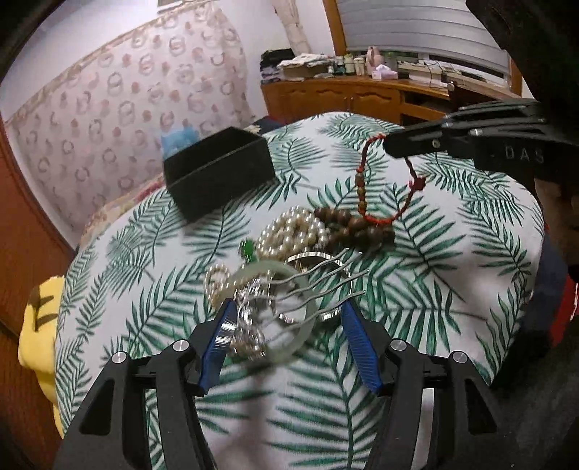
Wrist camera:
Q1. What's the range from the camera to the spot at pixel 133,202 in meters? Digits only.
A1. 1.025

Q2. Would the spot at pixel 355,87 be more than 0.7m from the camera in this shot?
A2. Yes

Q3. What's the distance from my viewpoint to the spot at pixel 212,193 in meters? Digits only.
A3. 0.244

